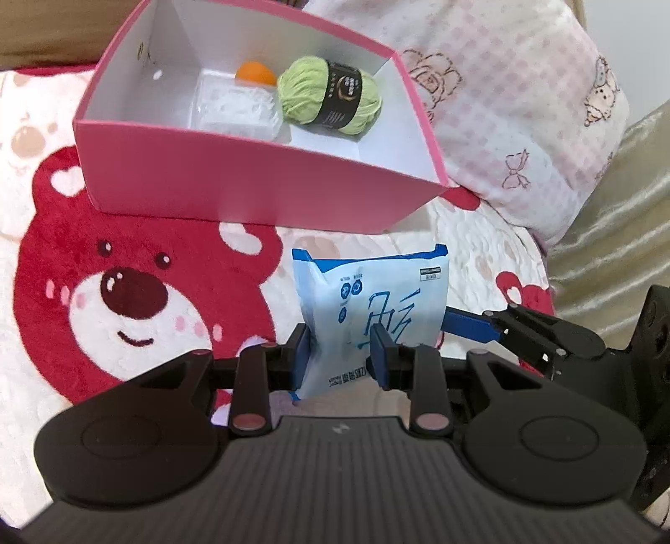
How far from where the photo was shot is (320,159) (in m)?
0.187

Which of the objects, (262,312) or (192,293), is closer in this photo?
(192,293)

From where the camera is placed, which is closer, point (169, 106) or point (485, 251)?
point (169, 106)

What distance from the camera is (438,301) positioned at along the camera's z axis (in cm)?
18.3

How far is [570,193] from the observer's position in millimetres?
455

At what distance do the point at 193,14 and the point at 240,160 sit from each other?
204 millimetres

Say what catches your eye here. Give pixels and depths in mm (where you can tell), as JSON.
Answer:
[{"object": "pink checked pillow", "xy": [524, 105], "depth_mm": 360}, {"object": "white plush blanket", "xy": [138, 260], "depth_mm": 198}, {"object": "small orange ball", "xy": [256, 72], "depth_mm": 281}, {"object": "clear plastic container", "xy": [235, 109]}, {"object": "open pink box", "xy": [251, 184], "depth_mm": 203}]

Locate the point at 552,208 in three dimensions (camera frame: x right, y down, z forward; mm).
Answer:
(387, -92, 463)

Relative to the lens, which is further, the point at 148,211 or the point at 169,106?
the point at 169,106

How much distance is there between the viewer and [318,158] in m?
0.186

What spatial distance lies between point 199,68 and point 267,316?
0.933 ft

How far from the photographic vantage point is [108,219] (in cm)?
19.3

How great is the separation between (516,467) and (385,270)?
0.122m

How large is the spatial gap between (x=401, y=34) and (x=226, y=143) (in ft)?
0.957

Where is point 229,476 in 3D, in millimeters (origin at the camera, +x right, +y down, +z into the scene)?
(-20, 39, 44)

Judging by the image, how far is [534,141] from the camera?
0.398 meters

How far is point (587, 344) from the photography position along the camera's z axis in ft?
0.506

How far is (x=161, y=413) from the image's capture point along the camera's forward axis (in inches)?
2.22
